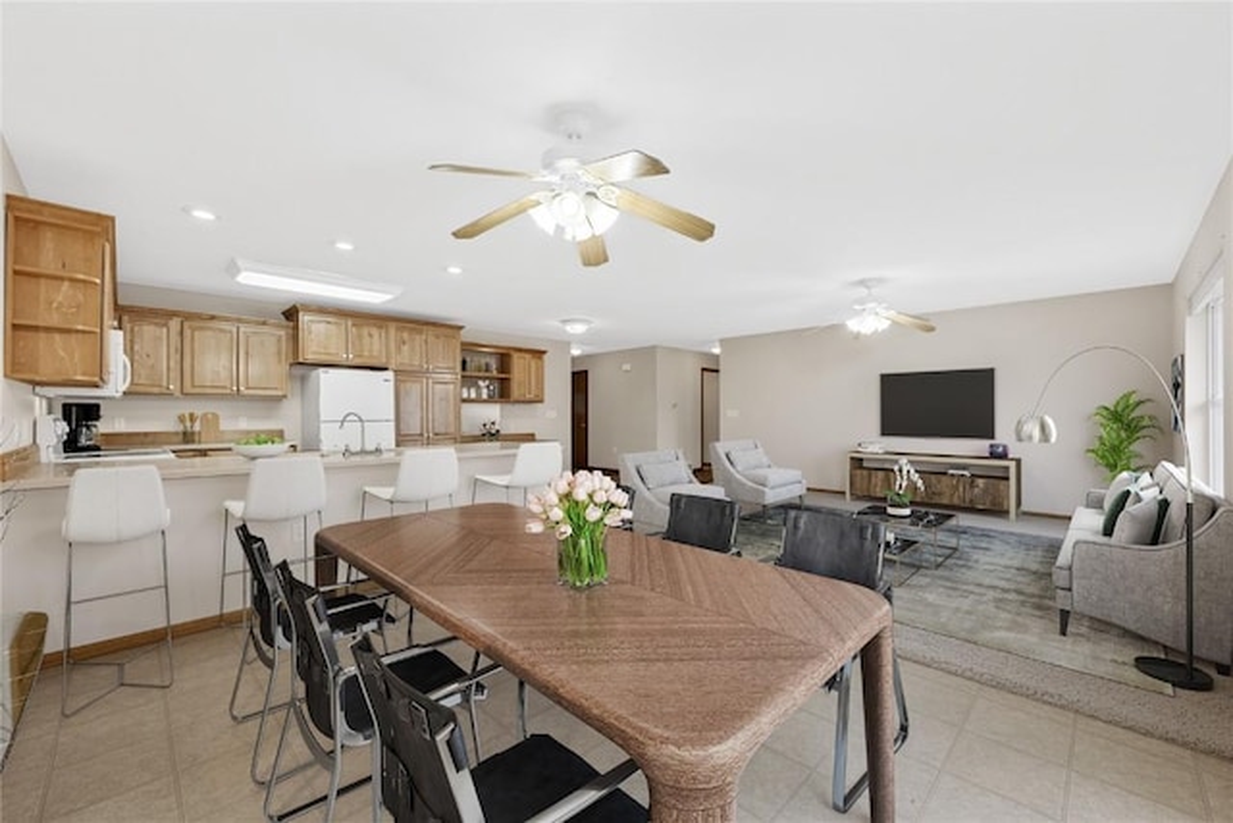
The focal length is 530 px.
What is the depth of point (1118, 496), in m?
4.078
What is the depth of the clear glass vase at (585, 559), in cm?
167.6
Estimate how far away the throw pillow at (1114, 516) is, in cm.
345.9
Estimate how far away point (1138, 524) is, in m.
2.920
